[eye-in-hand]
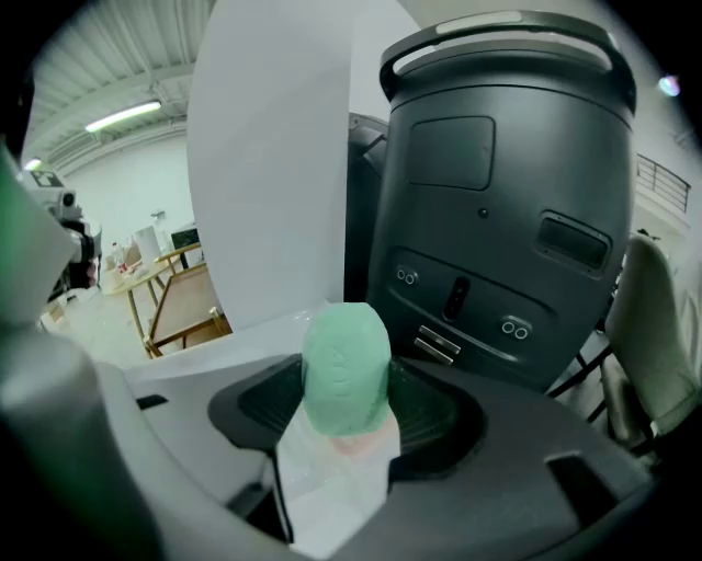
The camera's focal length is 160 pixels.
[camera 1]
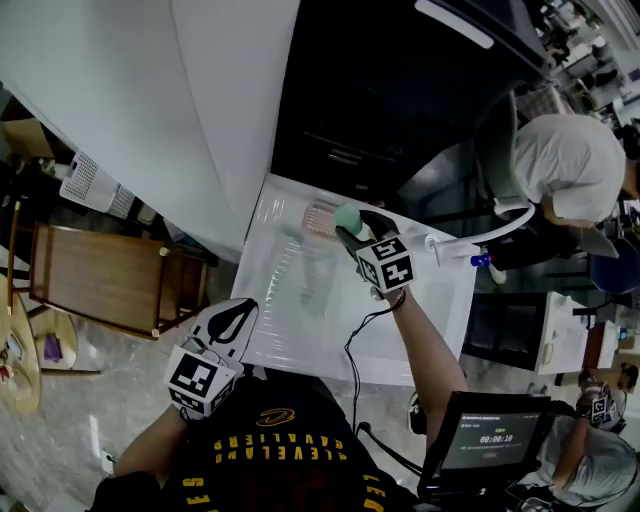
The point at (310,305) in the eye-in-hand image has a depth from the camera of 338 millimeters.
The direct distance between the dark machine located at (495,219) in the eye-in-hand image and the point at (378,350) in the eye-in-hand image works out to 258 millimeters.
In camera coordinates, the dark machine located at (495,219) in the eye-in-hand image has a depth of 193 millimeters.
